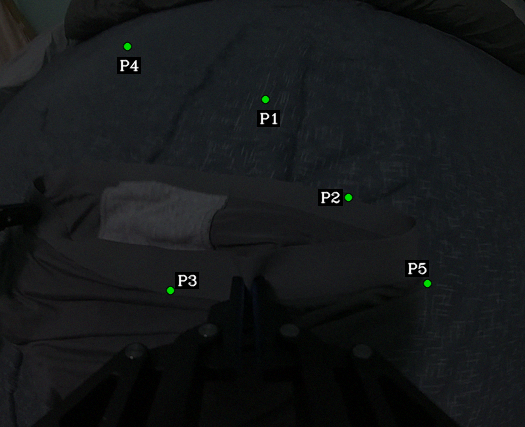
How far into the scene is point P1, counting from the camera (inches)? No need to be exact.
around 8 inches

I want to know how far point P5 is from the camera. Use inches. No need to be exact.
around 5 inches

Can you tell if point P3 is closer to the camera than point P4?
yes

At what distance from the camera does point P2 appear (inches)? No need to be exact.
around 6 inches

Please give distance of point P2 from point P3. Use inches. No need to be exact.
around 5 inches

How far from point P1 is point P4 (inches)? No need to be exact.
around 16 inches

